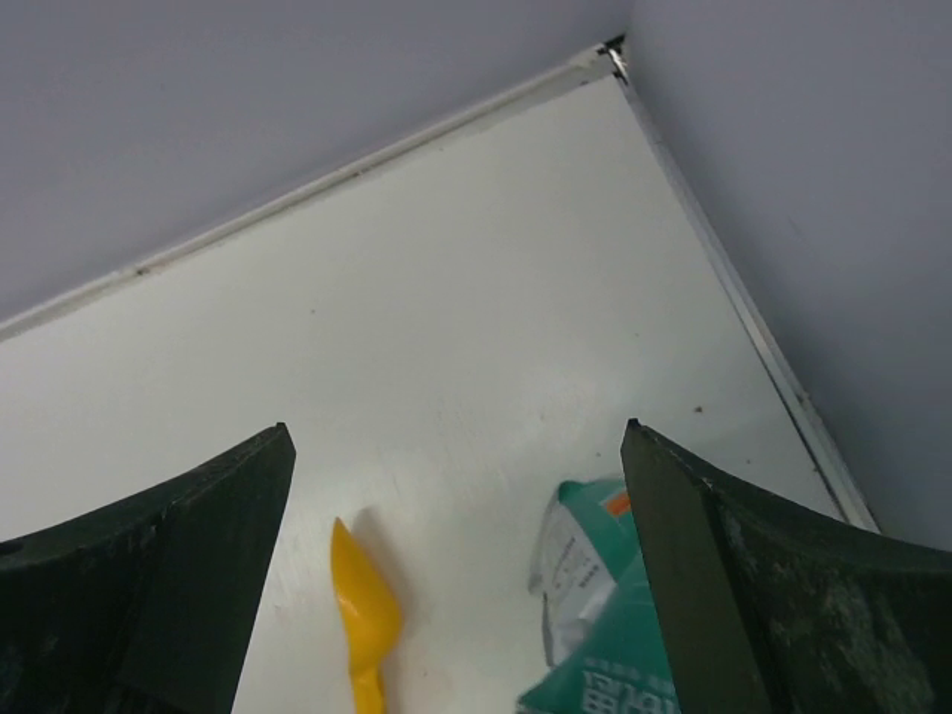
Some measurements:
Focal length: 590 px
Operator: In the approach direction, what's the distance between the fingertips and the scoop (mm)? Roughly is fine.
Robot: approx. 58 millimeters
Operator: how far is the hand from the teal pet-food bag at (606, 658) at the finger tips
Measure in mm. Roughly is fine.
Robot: approx. 119 millimeters
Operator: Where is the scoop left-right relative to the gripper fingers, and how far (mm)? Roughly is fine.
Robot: 77 millimeters left
